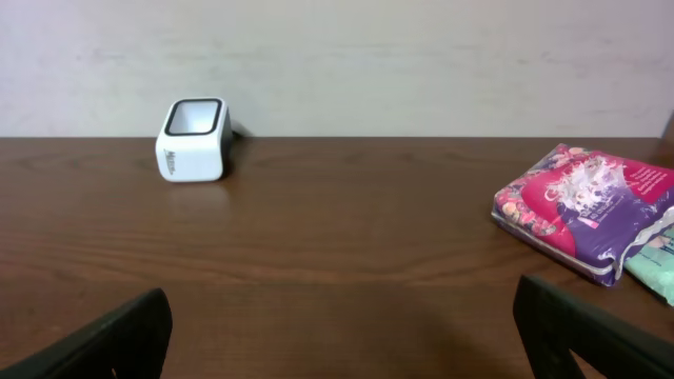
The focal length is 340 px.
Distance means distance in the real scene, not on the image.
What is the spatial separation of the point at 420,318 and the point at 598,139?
54.7cm

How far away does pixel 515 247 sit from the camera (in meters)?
0.361

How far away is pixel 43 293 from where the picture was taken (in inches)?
12.30

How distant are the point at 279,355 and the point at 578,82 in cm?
61.0

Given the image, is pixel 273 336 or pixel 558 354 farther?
pixel 273 336

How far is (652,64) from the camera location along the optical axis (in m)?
0.537

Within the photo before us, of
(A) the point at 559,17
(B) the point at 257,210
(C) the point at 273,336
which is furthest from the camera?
(A) the point at 559,17

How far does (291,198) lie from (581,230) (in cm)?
31.3

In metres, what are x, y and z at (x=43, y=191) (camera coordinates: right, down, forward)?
(-0.400, 0.004, 0.466)

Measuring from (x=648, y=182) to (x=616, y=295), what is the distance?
105mm

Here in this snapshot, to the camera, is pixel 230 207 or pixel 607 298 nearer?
pixel 607 298

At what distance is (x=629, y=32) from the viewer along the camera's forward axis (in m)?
0.514

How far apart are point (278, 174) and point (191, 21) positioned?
27.3cm

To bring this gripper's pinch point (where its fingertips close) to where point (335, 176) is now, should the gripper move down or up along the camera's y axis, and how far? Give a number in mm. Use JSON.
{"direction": "up", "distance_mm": 52}

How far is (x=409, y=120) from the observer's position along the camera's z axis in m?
0.595

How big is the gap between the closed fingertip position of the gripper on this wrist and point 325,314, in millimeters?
209

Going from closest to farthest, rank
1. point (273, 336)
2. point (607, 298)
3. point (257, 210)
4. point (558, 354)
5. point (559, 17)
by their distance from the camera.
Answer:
point (558, 354)
point (273, 336)
point (607, 298)
point (257, 210)
point (559, 17)

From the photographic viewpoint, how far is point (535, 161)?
532mm

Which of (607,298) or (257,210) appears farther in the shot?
(257,210)

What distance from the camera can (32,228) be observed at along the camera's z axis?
0.395m

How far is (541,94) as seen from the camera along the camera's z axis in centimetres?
56.5

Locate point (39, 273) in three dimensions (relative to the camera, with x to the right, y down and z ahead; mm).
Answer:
(-290, 84, 334)

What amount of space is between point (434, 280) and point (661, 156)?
0.509 meters

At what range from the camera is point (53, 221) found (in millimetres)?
406

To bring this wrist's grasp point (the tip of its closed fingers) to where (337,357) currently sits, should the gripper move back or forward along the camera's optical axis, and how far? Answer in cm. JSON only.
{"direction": "forward", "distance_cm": 16.2}

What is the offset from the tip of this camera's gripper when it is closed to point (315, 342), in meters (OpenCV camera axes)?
(-0.014, 0.087, 0.173)

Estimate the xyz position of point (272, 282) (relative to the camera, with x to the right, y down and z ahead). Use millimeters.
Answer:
(-58, 89, 322)
